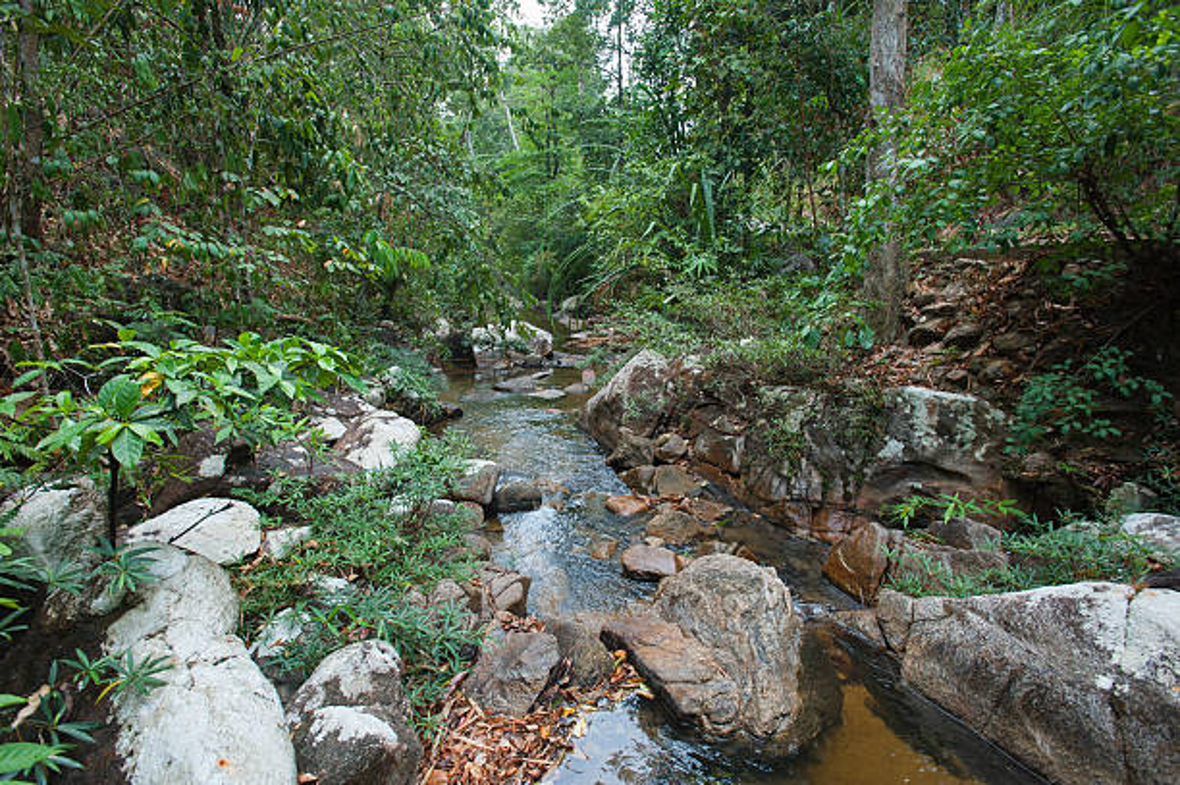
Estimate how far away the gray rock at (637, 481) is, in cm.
553.9
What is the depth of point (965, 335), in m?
4.656
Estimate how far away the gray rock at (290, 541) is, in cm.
264.3
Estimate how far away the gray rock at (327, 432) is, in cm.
463.3
